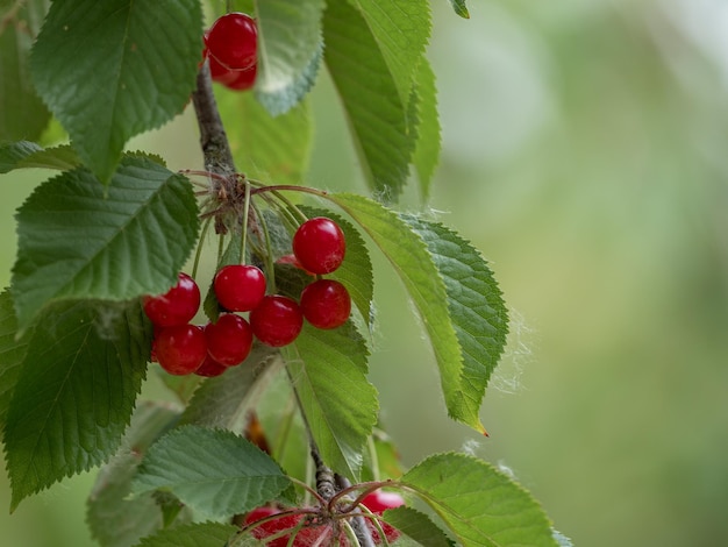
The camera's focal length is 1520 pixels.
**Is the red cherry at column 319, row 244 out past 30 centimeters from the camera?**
Yes

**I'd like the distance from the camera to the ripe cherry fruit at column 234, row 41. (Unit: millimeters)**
It's 556 millimeters away.

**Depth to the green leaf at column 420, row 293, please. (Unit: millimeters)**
Somewhere near 528 millimeters.

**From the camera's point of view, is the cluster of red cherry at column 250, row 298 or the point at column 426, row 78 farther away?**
the point at column 426, row 78

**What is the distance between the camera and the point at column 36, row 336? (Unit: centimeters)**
The point at column 36, row 336 sits about 52.4 centimeters away.

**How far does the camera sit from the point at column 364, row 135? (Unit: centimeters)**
Maybe 65.7 centimeters.

